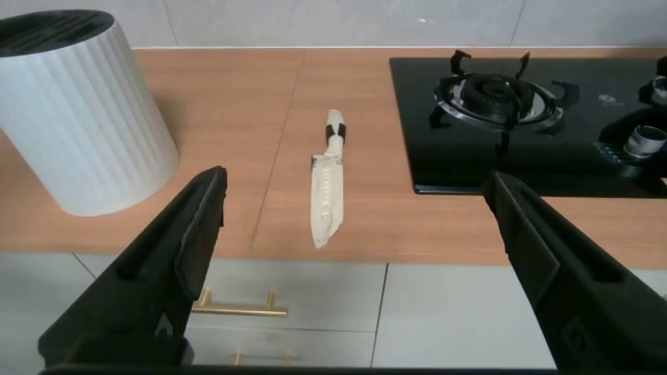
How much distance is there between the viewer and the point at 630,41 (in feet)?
2.663

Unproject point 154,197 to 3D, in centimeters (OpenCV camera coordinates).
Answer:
(-22.7, 1.6, 44.3)

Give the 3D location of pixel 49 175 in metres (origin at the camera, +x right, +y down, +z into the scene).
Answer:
(-0.306, -0.010, 0.372)

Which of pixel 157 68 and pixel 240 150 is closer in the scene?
pixel 240 150

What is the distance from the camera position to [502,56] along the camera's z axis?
29.40 inches

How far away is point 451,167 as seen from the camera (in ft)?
1.586

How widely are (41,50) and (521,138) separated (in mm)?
597

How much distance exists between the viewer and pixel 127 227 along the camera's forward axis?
409 millimetres

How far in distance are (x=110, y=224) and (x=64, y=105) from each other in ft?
0.495

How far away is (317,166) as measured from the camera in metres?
0.471

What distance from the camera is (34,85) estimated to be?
0.307 m

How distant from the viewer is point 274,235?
1.320 feet

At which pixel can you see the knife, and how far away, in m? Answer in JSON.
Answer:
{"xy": [327, 179], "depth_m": 0.448}

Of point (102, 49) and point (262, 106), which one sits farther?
point (262, 106)

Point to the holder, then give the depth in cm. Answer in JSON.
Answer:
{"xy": [85, 109], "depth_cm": 34.1}

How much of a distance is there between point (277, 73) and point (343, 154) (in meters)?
0.290

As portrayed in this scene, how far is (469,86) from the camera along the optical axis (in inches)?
23.97

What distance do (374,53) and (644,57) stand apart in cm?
60.7

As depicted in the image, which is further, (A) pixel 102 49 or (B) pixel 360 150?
(B) pixel 360 150
